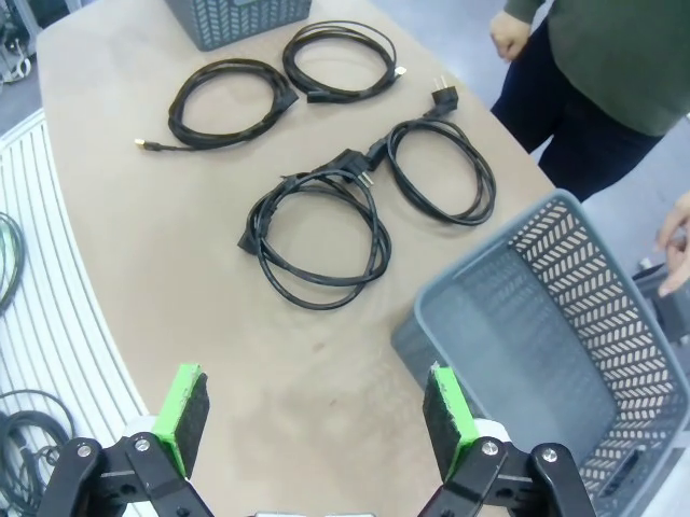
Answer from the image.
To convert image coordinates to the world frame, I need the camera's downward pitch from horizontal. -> 68 degrees
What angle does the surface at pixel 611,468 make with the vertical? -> 3 degrees
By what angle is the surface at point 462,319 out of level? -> 1 degree
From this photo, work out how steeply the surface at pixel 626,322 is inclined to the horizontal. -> 87 degrees
